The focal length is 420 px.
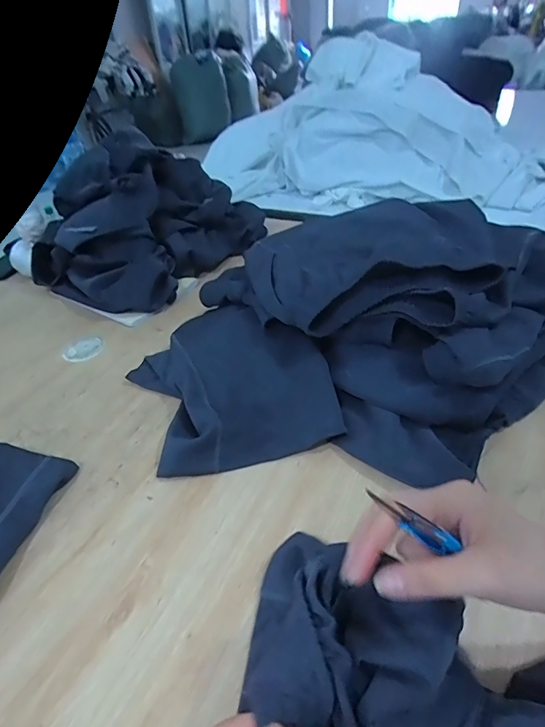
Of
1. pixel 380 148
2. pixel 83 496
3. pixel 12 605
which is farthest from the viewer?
pixel 380 148

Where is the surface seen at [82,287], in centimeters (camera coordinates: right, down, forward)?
(-33.8, -13.4, 74.8)

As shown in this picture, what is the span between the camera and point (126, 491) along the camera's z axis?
1.535 feet

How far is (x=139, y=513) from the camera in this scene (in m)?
0.444

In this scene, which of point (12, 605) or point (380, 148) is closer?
point (12, 605)

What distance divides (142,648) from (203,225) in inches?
30.96

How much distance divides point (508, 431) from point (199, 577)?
36.7 centimetres

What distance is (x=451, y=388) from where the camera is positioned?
0.470m

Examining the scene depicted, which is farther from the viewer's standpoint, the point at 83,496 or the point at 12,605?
the point at 83,496

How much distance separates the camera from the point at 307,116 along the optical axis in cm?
120.5

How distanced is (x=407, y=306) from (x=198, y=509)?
31.8 centimetres

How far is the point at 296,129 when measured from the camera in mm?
1220

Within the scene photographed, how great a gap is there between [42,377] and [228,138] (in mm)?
1178

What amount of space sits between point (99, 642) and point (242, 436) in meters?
0.230

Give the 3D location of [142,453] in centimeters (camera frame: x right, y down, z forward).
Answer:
(-15.7, 10.8, 50.8)

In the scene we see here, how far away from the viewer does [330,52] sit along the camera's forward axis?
3.723 ft

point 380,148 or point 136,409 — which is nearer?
point 136,409

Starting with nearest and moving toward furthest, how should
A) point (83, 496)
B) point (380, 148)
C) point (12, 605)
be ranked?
point (12, 605), point (83, 496), point (380, 148)

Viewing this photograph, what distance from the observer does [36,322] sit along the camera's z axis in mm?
763

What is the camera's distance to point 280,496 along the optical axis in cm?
44.7

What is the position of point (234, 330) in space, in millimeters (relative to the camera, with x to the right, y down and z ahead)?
(-50, -44, 559)

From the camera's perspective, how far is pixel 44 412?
57.8cm

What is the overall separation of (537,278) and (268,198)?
0.858 metres
